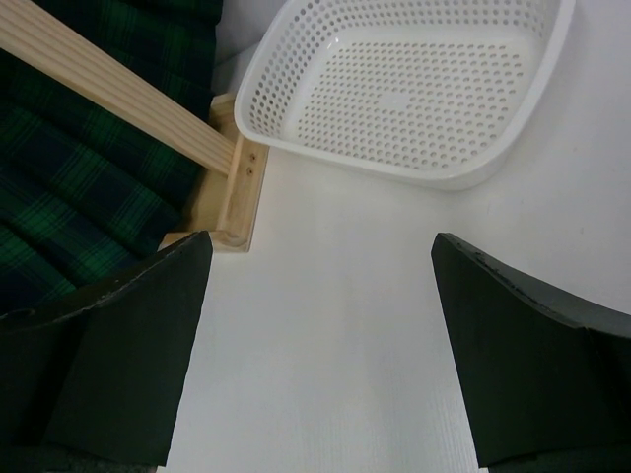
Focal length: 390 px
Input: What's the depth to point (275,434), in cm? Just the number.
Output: 42.2
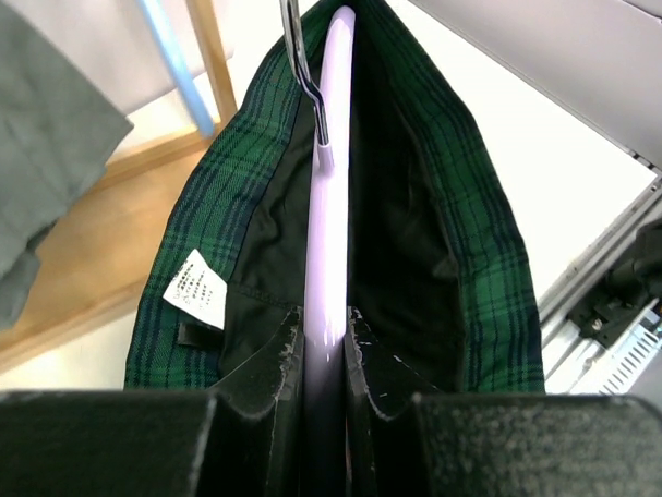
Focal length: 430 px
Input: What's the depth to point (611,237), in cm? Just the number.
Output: 68.6
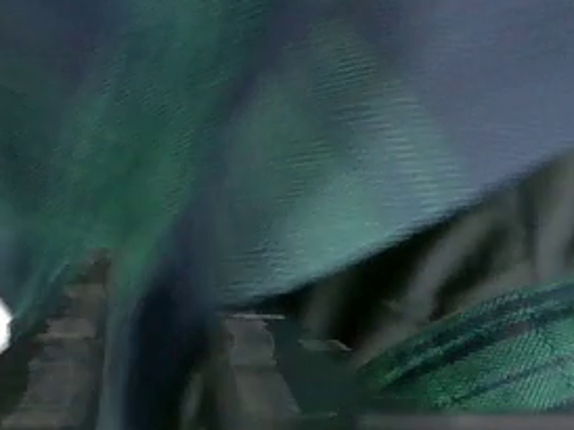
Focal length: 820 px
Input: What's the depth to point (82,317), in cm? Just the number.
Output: 10.6
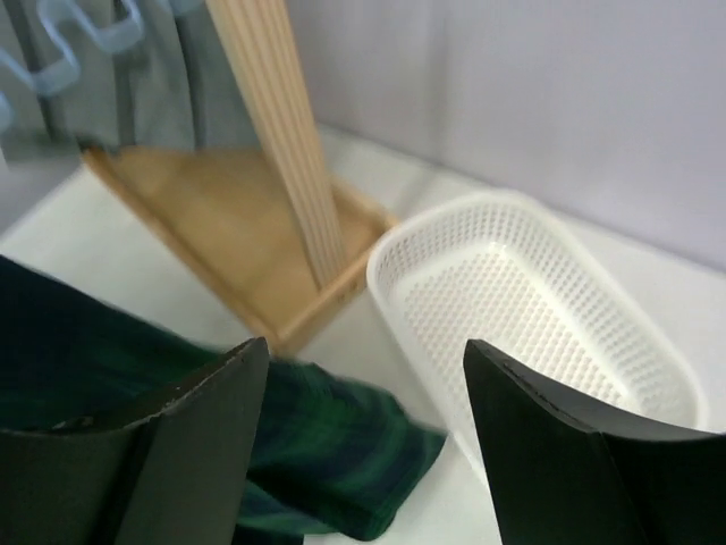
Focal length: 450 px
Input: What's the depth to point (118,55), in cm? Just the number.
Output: 42.1
